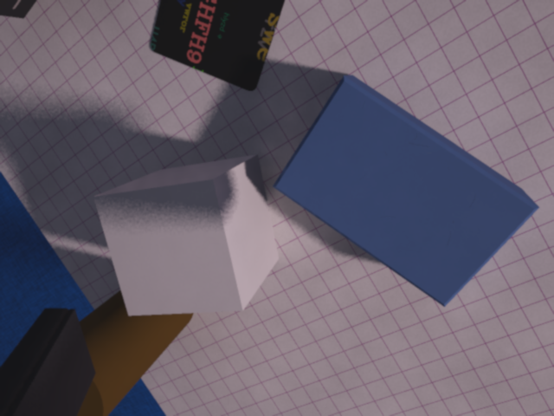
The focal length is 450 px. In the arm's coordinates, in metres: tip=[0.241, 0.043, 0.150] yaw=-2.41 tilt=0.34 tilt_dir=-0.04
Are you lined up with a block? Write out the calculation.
Block: pixel (402, 191)
Going straight down, the gripper lands at: (369, 220)
Gap right in the picture ≈ 0.012 m
Gap up in the picture ≈ 0.012 m
Picture right, in the arm's axes = (cos(yaw), sin(yaw)) = (cos(-2.41), sin(-2.41)) = (-0.744, -0.668)
Picture up, in the arm's axes = (-sin(yaw), cos(yaw)) = (0.668, -0.744)
Move = gap right * picture right + gap up * picture up = 0.012 * (-0.744, -0.668) + 0.012 * (0.668, -0.744) = (-0.001, -0.017) m
New position = tip + move = (0.241, 0.043) + (-0.001, -0.017) = (0.240, 0.026) m
Length of the move = sqrt((-0.001)^2 + (-0.017)^2) = 0.017 m
Lined up (within 0.02 m)? 0.017 < 0.02, so yes
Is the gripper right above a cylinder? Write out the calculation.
Cylinder: pixel (123, 350)
Going straight down, the gripper lands at: (369, 220)
Gap right in the picture ≈ -0.095 m
Gap up in the picture ≈ -0.055 m
Picture right, in the arm's axes = (cos(yaw), sin(yaw)) = (cos(-2.41), sin(-2.41)) = (-0.744, -0.668)
Picture up, in the arm's axes = (-sin(yaw), cos(yaw)) = (0.668, -0.744)
Move = gap right * picture right + gap up * picture up = -0.095 * (-0.744, -0.668) + (-0.055) * (0.668, -0.744) = (0.034, 0.104) m
New position = tip + move = (0.241, 0.043) + (0.034, 0.104) = (0.275, 0.147) m
Length of the move = sqrt(0.034^2 + 0.104^2) = 0.109 m
Lined up (within 0.02 m)? 0.109 >= 0.02, so no
